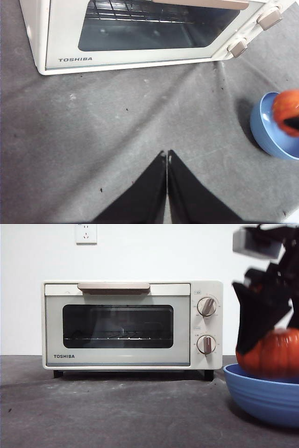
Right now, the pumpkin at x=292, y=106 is two hundred ninety-one millimetres from the gripper tips.
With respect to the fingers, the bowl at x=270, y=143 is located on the right.
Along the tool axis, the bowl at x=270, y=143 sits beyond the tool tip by two hundred forty-five millimetres.
